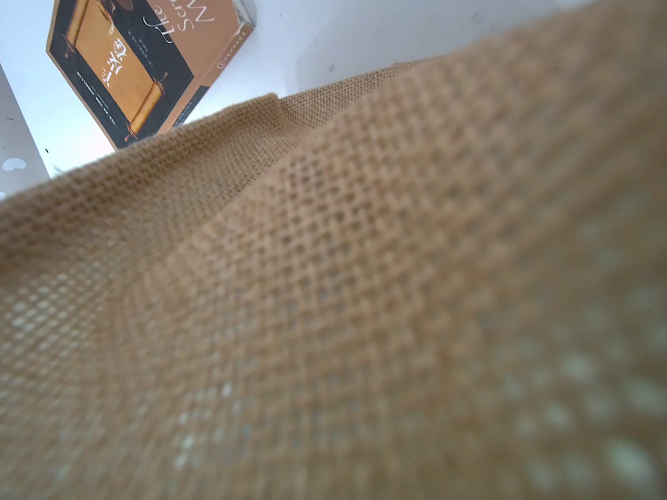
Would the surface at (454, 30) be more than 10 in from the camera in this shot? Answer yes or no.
No.
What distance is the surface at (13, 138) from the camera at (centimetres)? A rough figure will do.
About 40 cm.
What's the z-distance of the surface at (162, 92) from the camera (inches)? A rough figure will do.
Around 10 in.
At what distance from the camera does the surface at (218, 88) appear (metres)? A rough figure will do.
Depth: 0.24 m.
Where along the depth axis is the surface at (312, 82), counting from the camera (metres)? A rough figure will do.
Roughly 0.21 m.
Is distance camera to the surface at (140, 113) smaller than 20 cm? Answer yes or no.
No.
